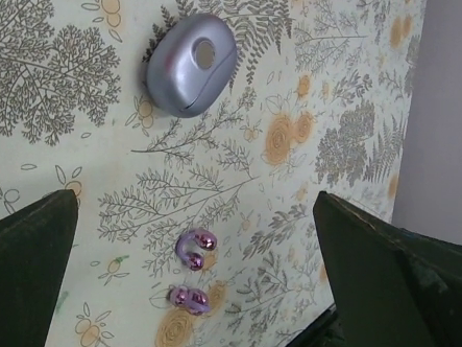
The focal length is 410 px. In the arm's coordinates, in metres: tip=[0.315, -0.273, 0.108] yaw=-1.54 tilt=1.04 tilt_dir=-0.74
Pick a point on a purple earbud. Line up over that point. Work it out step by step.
Purple earbud: pixel (190, 299)
Spot straight below the gripper: (64, 163)
Offset right in the image: about 0.082 m
Offset up in the image: about -0.110 m
Image right, in the arm's axes = (cos(yaw), sin(yaw)) = (cos(-1.54), sin(-1.54)) = (0.031, -1.000)
Image up, in the arm's axes = (-sin(yaw), cos(yaw)) = (1.000, 0.031)
Move = offset right * image right + offset up * image up = 0.082 * (0.031, -1.000) + (-0.110) * (1.000, 0.031) = (-0.107, -0.085) m
New position = tip + move = (0.315, -0.273) + (-0.107, -0.085) = (0.208, -0.358) m
Length of the move = sqrt((-0.107)^2 + (-0.085)^2) = 0.137 m
Lined up to begin with (within 0.02 m)? 0.137 >= 0.02, so no
